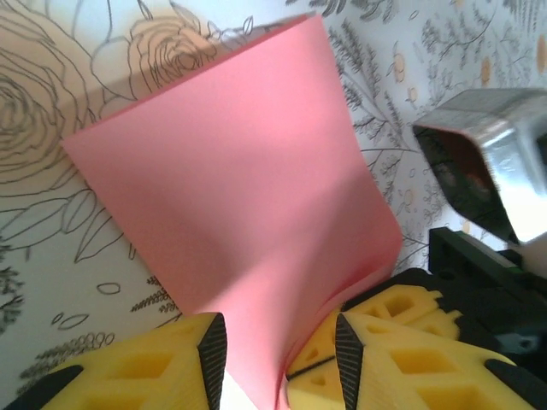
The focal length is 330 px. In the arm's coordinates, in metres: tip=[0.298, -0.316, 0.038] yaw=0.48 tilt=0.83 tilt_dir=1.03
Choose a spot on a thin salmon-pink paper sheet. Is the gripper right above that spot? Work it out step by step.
Thin salmon-pink paper sheet: pixel (234, 178)
Spot straight below the gripper: (237, 307)
Gap right in the picture ≈ -0.002 m
Gap up in the picture ≈ 0.043 m
Picture right, in the arm's axes = (cos(yaw), sin(yaw)) = (cos(0.48), sin(0.48)) = (0.887, 0.462)
Picture up, in the arm's axes = (-sin(yaw), cos(yaw)) = (-0.462, 0.887)
Move = gap right × picture right + gap up × picture up = -0.002 × (0.887, 0.462) + 0.043 × (-0.462, 0.887) = (-0.022, 0.037) m
New position = tip + move = (0.298, -0.316) + (-0.022, 0.037) = (0.276, -0.279) m
Distance to move = √((-0.022)² + 0.037²) = 0.043 m
Lined up (within 0.02 m)? 0.043 ≥ 0.02, so no
